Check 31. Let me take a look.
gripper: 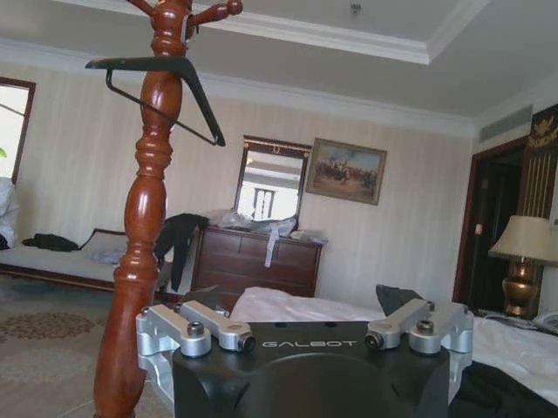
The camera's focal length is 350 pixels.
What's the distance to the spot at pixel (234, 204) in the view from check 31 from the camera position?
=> 3.74 m
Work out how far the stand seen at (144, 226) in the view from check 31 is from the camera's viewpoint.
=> 0.68 m
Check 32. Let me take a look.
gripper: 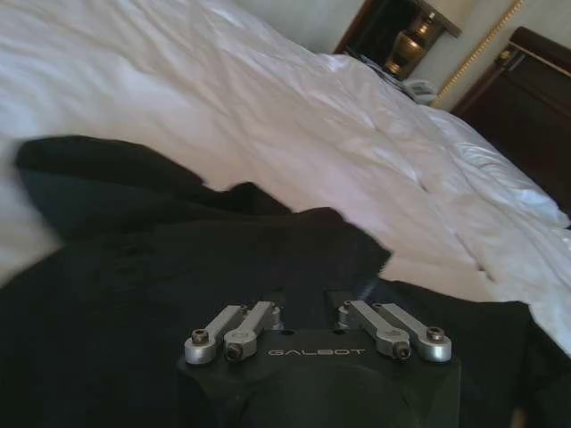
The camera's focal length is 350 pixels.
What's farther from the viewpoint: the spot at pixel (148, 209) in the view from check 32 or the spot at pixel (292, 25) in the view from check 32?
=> The spot at pixel (292, 25) in the view from check 32
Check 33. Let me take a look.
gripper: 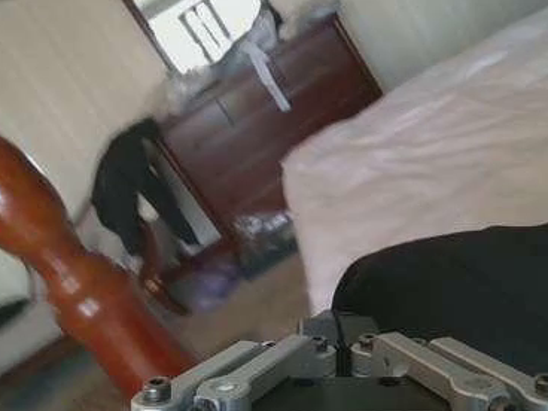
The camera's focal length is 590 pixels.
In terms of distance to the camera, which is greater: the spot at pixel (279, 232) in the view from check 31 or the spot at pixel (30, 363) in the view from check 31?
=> The spot at pixel (279, 232) in the view from check 31
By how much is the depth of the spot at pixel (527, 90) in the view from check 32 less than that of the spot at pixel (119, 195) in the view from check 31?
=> 1.95 m
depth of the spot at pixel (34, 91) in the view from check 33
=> 3.53 m
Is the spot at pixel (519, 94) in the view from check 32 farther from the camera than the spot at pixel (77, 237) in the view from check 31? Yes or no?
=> No
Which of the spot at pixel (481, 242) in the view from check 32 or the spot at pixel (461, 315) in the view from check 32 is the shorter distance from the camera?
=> The spot at pixel (461, 315) in the view from check 32
